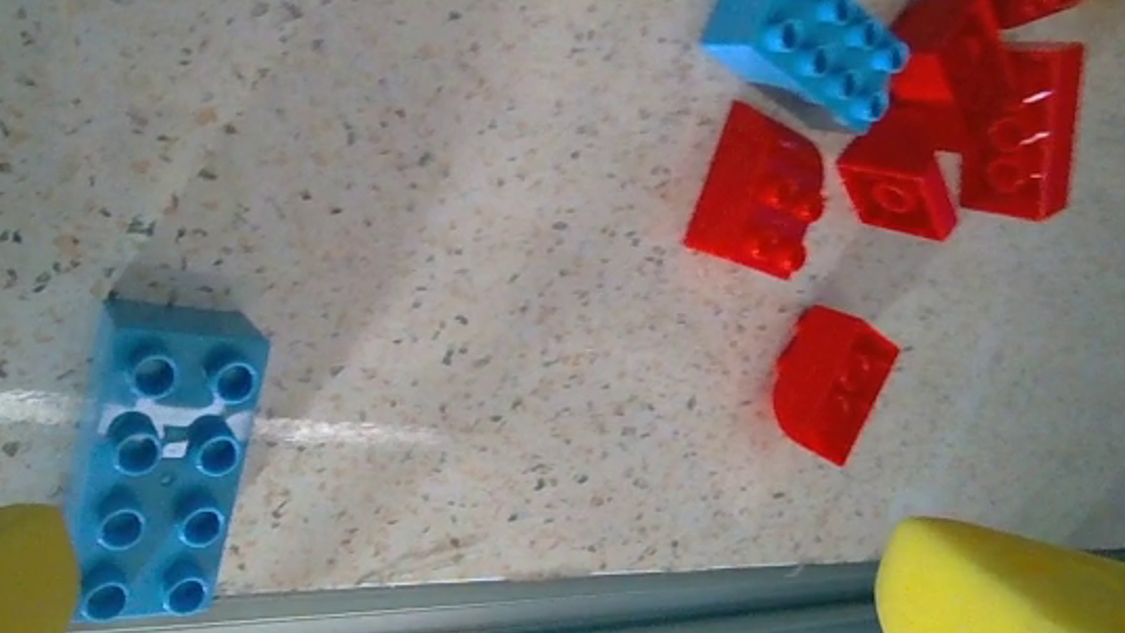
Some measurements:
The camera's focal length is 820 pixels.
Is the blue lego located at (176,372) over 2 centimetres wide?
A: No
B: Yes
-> B: Yes
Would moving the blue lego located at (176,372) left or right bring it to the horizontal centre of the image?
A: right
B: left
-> A: right
